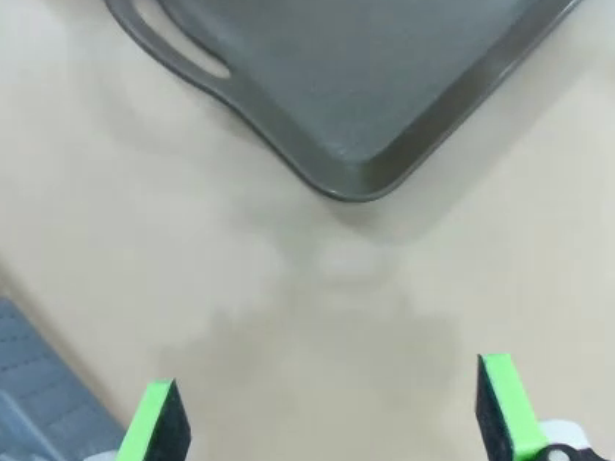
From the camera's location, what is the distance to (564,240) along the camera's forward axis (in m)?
0.281

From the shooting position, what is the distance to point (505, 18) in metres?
0.281

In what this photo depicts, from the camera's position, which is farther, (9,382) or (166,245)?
(166,245)

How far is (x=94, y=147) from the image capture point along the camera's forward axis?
28.3cm

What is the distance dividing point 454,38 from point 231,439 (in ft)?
0.839

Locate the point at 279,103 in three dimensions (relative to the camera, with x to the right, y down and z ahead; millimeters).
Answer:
(-15, -68, 280)

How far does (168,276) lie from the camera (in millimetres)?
280

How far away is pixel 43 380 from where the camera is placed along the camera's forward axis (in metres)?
0.240

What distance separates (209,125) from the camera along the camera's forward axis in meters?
0.283

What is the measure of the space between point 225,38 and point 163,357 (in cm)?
17.9

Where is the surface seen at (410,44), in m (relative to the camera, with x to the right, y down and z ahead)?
(0.058, -0.103, 0.280)

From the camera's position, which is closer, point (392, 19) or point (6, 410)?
point (6, 410)

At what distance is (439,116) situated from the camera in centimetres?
26.6

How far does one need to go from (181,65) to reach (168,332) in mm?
141

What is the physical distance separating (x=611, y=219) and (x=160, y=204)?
0.260 metres

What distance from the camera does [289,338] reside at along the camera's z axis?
279 mm

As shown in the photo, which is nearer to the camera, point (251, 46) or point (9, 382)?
point (9, 382)

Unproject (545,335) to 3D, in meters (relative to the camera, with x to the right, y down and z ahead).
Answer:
(0.136, 0.059, 0.279)

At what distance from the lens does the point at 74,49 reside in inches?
11.22

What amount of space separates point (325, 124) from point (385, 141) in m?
0.033

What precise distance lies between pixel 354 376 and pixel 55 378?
0.527ft
